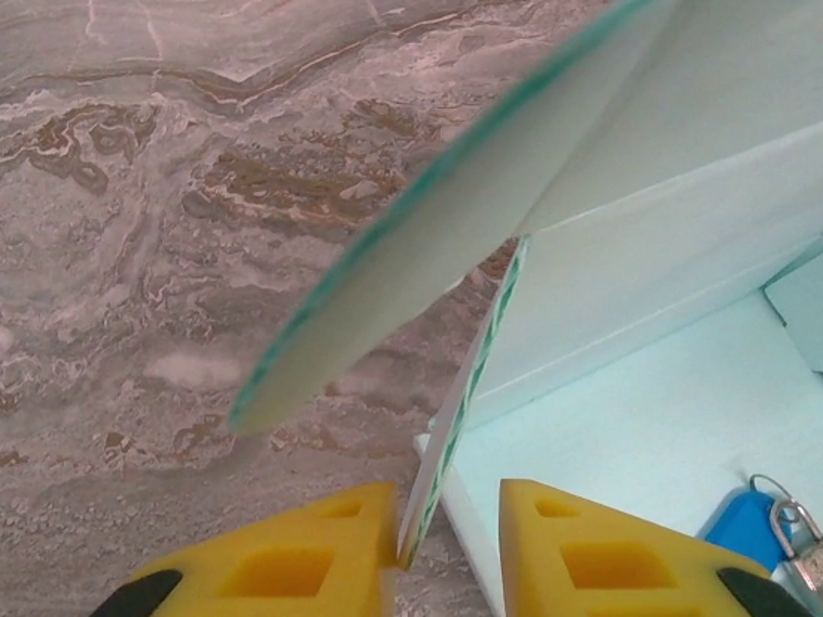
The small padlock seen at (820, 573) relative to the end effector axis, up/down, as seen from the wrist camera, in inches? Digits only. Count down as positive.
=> +3.7
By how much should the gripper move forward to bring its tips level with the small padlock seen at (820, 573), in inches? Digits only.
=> 2.6
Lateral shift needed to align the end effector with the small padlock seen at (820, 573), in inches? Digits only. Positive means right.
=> +4.9
